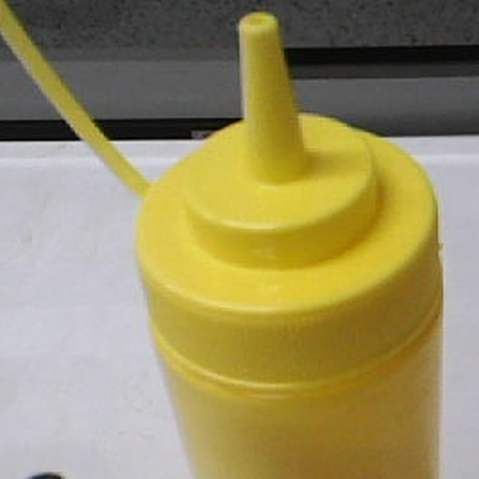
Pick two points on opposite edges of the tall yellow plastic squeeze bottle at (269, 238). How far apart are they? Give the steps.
Real size ≈ 6.0 cm
Edges: (146, 297), (419, 167)
Apparent size = √((419 − 146)² + (297 − 167)²) = 302 px
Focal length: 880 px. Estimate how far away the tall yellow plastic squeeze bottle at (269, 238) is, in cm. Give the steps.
Depth = focal length × real size / apparent size = 880 × 6.0 / 302 = 17.5 cm
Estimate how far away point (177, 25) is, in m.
0.435
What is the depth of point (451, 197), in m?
0.439
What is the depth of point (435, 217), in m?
0.171
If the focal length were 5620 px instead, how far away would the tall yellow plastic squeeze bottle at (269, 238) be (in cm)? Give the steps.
Depth = focal length × real size / apparent size = 5620 × 6.0 / 302 = 111.7 cm
